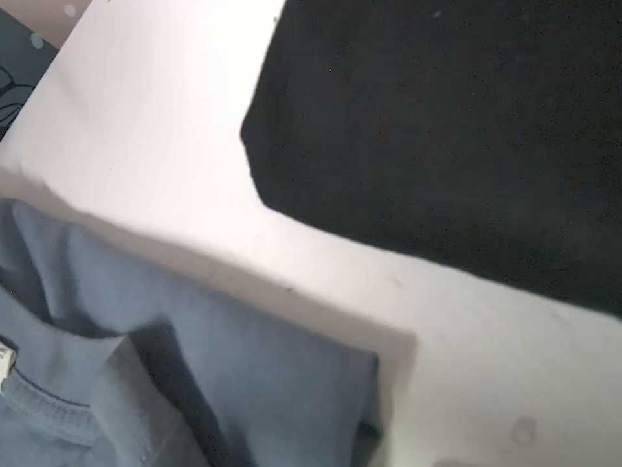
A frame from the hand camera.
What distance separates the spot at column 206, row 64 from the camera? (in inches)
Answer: 6.5 in, roughly.
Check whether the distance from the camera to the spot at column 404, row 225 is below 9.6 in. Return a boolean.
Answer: true
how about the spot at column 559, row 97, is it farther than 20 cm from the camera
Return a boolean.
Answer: false
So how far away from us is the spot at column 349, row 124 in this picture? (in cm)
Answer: Around 11.6 cm.
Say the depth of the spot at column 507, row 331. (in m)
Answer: 0.096 m or so.
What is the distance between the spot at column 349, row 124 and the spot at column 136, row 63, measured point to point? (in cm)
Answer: My estimate is 12.2 cm.
